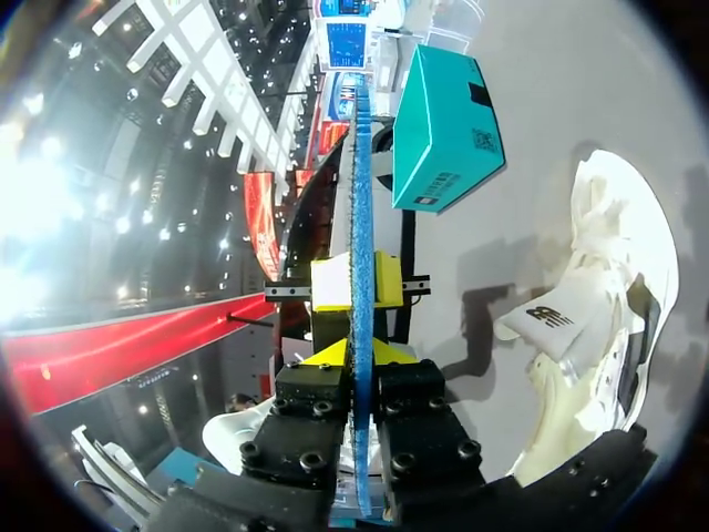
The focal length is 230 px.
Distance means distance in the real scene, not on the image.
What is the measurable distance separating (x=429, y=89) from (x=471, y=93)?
0.297 feet

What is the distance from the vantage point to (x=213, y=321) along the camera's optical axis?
17.290ft

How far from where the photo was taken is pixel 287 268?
2.571 metres

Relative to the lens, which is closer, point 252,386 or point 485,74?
point 485,74

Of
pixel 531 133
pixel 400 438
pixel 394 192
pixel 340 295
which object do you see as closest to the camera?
pixel 400 438

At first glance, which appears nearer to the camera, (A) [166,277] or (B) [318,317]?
(B) [318,317]

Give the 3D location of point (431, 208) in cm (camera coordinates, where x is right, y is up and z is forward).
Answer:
(21.2, 13.4, 63.6)

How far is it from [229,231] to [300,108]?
4.671 meters

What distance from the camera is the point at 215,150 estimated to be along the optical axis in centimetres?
503.3

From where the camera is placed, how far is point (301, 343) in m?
2.479

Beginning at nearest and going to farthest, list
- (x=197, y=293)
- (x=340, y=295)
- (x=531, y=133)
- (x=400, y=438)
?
1. (x=400, y=438)
2. (x=340, y=295)
3. (x=531, y=133)
4. (x=197, y=293)

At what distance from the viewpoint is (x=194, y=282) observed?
4.907 m

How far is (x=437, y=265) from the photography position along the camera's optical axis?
2.207 feet

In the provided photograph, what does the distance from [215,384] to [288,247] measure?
17.889 ft

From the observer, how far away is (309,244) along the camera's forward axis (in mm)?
2688

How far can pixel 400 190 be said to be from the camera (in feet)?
2.222

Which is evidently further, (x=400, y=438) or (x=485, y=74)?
(x=485, y=74)

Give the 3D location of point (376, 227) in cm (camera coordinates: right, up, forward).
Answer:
(21.7, 32.1, 265.3)

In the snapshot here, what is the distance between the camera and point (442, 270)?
62.7cm

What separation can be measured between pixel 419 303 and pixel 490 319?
1.569 feet

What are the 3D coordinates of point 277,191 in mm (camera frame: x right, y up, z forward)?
(-2362, 1924, 6520)

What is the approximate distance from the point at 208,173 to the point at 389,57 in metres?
5.535

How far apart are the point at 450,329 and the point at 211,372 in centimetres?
684.2
